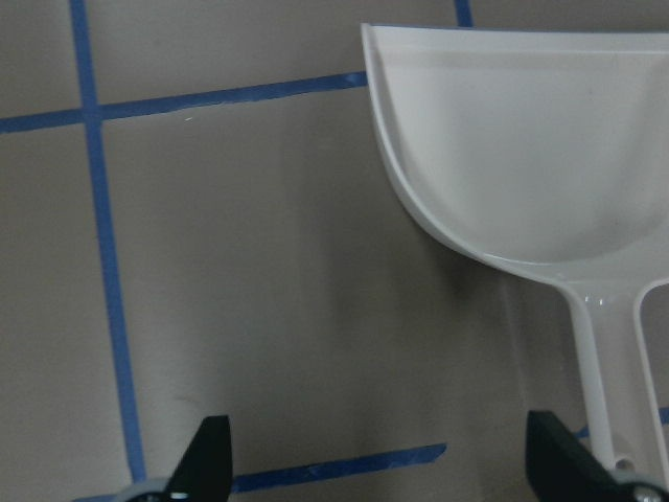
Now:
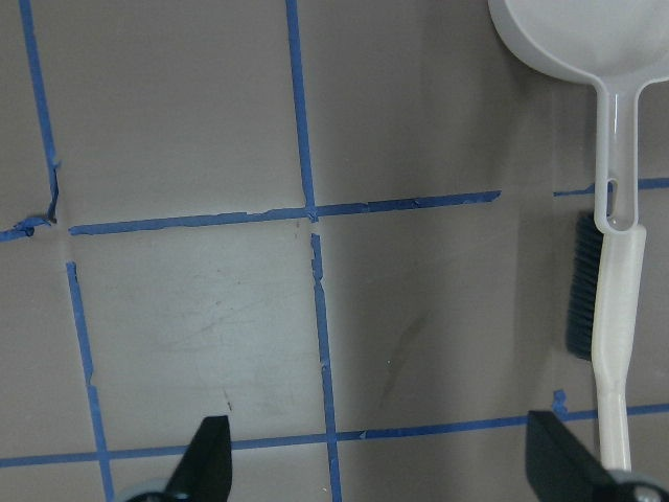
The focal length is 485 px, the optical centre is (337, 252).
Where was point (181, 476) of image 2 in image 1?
on the gripper
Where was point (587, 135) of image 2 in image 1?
[565, 348]
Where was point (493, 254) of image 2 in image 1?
out of view
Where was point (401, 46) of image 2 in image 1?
[268, 237]
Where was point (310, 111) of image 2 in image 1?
[133, 341]
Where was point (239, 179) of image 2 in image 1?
[21, 454]
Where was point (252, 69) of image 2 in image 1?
[43, 285]
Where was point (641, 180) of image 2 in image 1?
[660, 411]
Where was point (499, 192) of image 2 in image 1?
[439, 448]
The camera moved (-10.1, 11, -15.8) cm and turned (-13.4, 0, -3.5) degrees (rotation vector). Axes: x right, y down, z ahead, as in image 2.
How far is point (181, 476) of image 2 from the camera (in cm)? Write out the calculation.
Match in image 1: it moves with the camera, so can't triangulate
Depth ≈ 11.2 cm
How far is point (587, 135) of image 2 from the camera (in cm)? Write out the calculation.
Match in image 1: (565, 348)
Lens distortion: small
Corrected for the turn = (565, 348) rotated by (13.4, 0, 3.5) degrees = (557, 247)
Parallax in y = 247 − 135 = 112 px
Pixels from centre = 247 − 252 = -5 px
Depth = (focal length × move down − pixels from centre × move ahead) / parallax = (485 × 11 − (-5) × (-15.8)) / 112 = (5335 − 79) / 112 = 5256 / 112 = 46.9 cm
